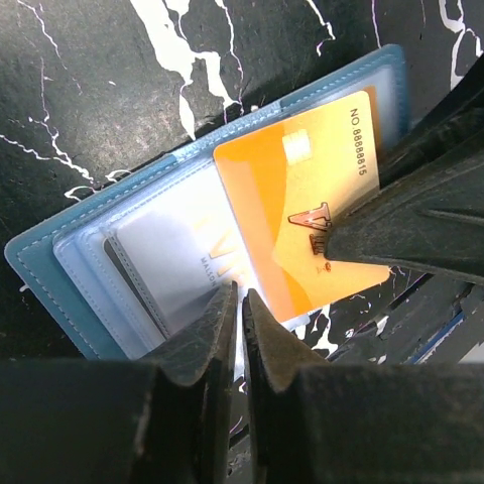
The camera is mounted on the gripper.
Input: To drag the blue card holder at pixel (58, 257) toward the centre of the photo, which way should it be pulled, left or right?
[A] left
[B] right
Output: B
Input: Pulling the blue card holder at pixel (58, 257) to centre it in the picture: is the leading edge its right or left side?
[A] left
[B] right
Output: B
